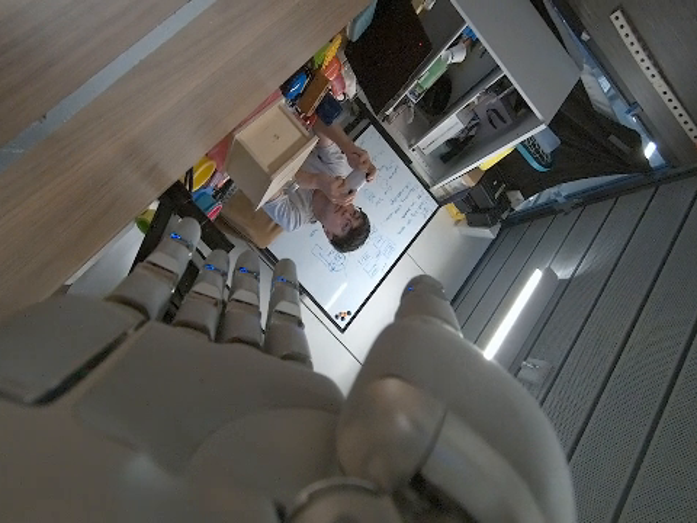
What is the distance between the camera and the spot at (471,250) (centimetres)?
288.1 centimetres
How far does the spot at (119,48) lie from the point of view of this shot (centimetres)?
21.8 centimetres
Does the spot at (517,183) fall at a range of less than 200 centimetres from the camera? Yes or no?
No
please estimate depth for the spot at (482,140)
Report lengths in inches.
90.3 inches
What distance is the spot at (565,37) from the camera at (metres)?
1.890 metres
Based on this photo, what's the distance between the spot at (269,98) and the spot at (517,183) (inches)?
95.8 inches
